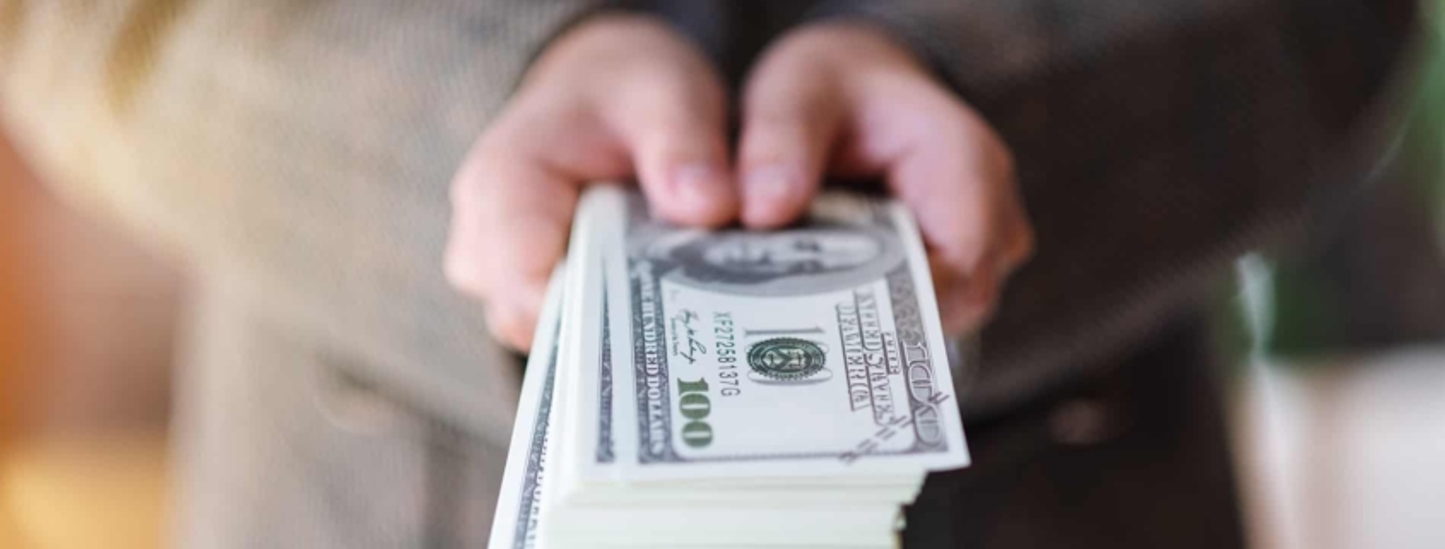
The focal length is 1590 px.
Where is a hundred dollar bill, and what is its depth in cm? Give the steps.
Pixel: (777, 346)
Endpoints: (613, 322), (948, 373)
Size in pixels = sqrt((948 - 613)^2 + (373 - 322)^2) = 339 px
Actual size ≈ 6.7 cm
Depth = focal length * actual size / size in pixels = 1590 * 6.7 / 339 = 31.4 cm
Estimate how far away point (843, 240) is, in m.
0.352
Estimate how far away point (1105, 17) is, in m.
0.391
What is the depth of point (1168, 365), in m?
0.467
